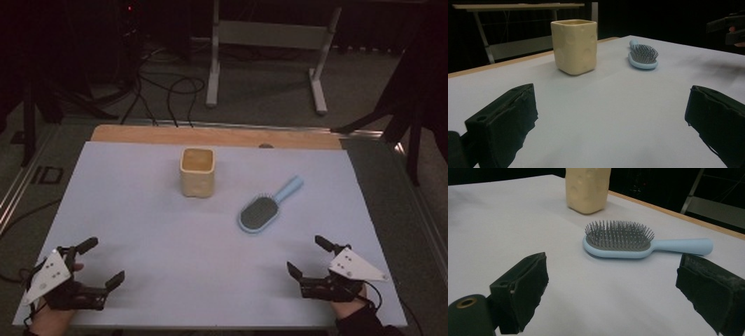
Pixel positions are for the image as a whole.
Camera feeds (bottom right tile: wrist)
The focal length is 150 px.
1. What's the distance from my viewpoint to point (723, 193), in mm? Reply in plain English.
The distance between the lens and point (723, 193) is 1428 millimetres.
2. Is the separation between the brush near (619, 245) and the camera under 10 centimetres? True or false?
False.
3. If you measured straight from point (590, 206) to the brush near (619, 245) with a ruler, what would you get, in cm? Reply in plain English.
A string stretched from point (590, 206) to the brush near (619, 245) would measure 15.8 centimetres.
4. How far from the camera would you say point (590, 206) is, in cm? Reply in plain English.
Point (590, 206) sits 35.2 centimetres from the camera.
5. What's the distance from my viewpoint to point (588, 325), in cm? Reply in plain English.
The range from the camera to point (588, 325) is 15.8 centimetres.
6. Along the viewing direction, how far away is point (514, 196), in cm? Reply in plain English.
The estimated depth of point (514, 196) from the camera is 42.1 centimetres.
